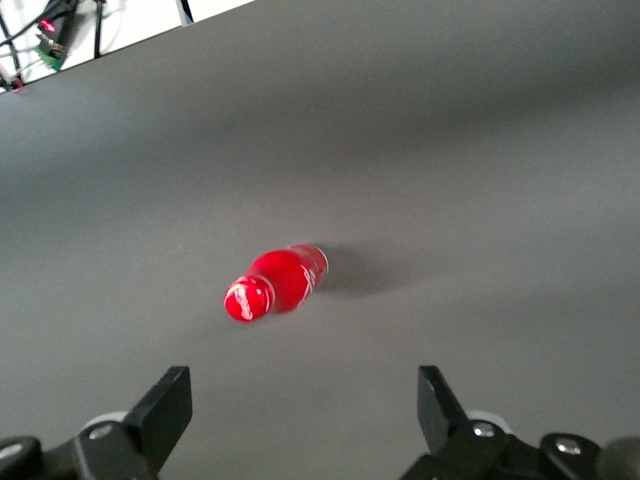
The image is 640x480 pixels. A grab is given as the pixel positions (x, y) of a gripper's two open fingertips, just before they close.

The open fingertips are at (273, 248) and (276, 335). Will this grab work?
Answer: Yes

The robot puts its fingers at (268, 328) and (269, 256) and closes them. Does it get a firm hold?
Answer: Yes

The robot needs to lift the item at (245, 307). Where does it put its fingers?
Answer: [[242, 261], [276, 324]]

